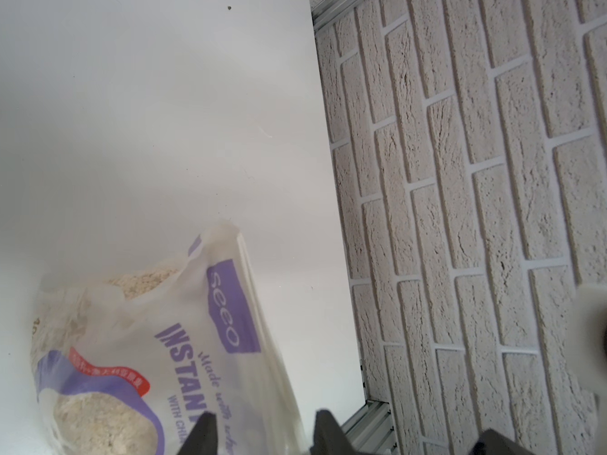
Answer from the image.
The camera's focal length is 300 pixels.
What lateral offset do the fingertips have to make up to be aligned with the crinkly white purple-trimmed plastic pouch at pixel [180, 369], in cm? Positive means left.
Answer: 3.8
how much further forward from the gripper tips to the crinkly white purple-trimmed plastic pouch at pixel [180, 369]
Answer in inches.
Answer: 1.2
